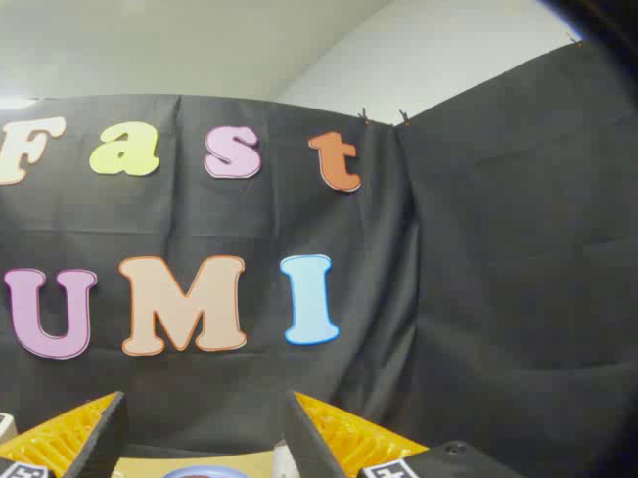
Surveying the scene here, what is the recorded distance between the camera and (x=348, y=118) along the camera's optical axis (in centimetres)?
126.1

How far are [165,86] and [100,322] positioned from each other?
219.6cm

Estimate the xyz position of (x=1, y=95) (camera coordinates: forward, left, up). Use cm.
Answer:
(122.7, 210.1, 137.9)

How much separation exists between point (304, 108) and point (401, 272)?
795 millimetres

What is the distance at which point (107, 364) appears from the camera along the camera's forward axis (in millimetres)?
668

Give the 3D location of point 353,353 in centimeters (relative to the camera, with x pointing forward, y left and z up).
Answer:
(94.7, -12.8, -39.8)

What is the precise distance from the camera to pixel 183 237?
0.864 meters

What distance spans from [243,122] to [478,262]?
3.082 feet

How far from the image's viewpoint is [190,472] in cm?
51.0

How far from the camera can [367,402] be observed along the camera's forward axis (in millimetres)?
936

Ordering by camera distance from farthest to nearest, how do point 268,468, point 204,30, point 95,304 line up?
1. point 204,30
2. point 95,304
3. point 268,468

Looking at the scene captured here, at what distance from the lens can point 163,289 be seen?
794 millimetres

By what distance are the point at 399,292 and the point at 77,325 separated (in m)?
1.015

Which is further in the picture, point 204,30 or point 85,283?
point 204,30

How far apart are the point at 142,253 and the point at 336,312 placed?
2.028ft

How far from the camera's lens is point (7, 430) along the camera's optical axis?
302 millimetres

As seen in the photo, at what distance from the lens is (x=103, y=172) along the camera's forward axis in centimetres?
82.0

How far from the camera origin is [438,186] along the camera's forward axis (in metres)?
1.070

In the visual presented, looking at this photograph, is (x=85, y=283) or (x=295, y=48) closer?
(x=85, y=283)

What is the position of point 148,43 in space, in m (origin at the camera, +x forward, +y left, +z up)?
(1.540, 0.949, 1.563)

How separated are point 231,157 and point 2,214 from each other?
0.799 m

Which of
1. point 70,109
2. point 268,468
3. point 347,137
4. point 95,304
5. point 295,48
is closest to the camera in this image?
point 268,468

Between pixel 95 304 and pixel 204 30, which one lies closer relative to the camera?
pixel 95 304
